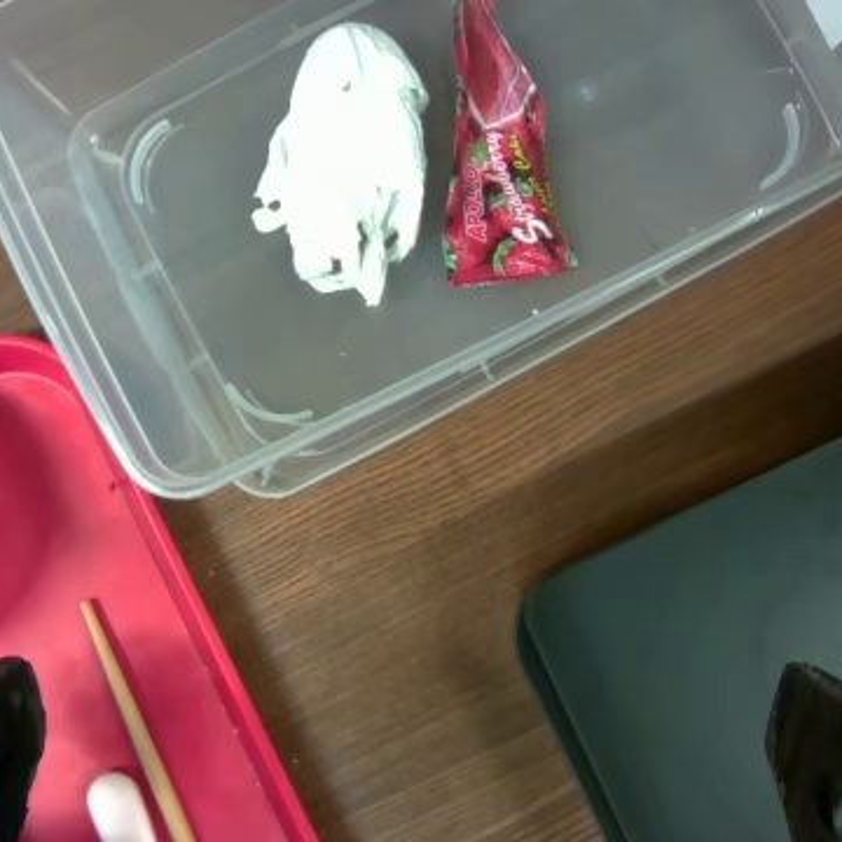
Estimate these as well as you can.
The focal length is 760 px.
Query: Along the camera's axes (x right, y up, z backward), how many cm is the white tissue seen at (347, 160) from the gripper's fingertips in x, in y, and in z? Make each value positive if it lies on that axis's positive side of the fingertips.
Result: -2.3, 13.8, -20.7
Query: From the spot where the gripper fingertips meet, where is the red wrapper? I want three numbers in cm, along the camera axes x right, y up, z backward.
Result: 4.0, 11.0, -21.6
